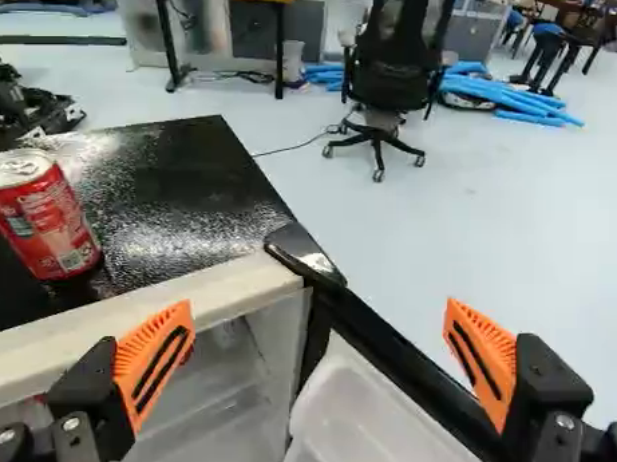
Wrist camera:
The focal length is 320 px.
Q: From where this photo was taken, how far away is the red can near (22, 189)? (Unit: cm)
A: 22.8 cm.
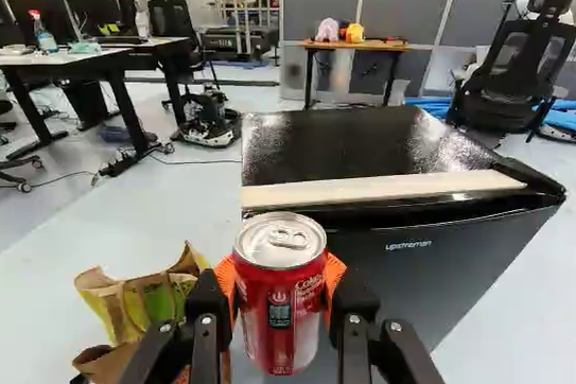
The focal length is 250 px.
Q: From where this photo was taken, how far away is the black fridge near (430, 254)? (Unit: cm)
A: 39.7 cm.
